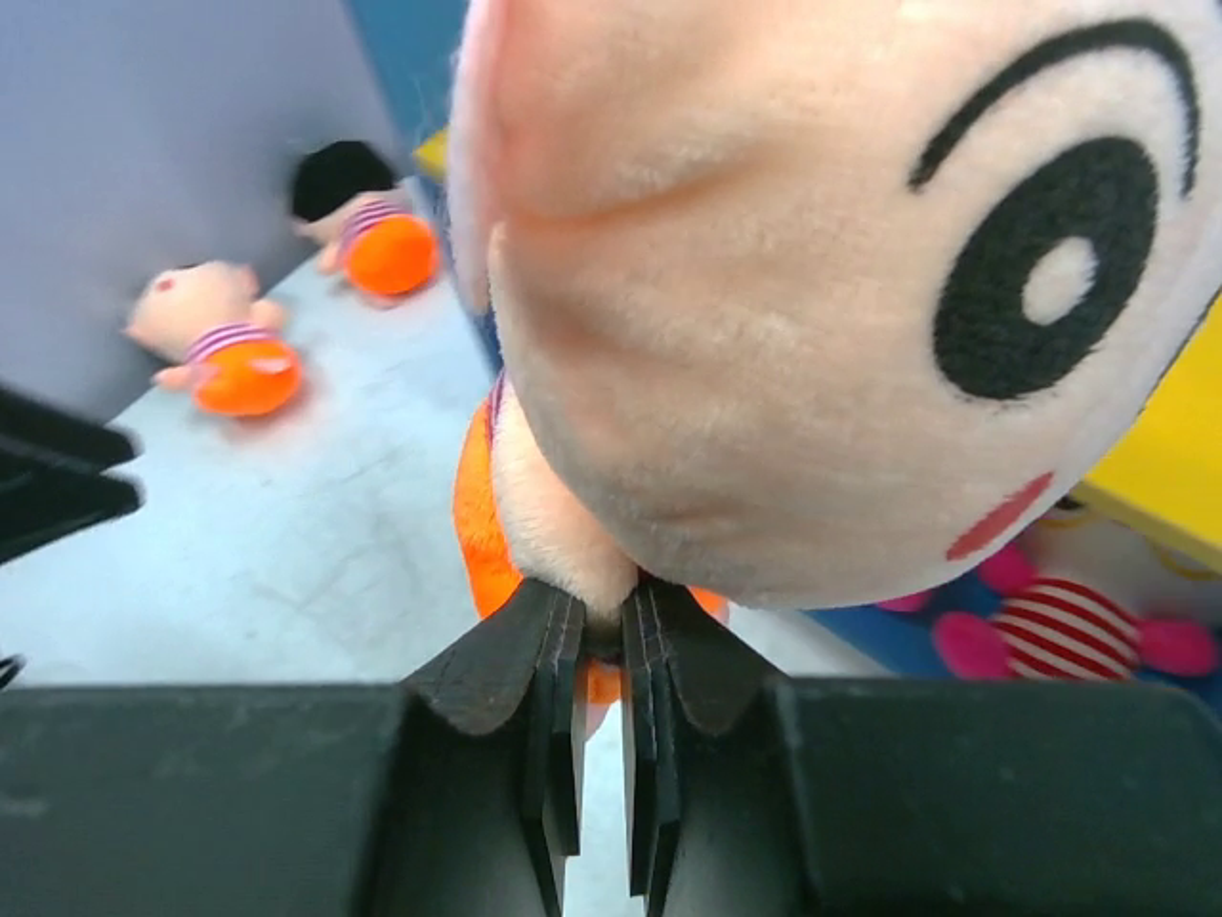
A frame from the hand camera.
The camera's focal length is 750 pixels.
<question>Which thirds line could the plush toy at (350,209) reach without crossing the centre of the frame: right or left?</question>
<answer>left</answer>
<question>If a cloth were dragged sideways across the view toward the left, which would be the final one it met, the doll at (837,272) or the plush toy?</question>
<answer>the plush toy</answer>
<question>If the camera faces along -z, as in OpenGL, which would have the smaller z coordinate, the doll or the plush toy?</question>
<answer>the plush toy</answer>
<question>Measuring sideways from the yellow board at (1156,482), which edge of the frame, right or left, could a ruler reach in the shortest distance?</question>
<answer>right</answer>
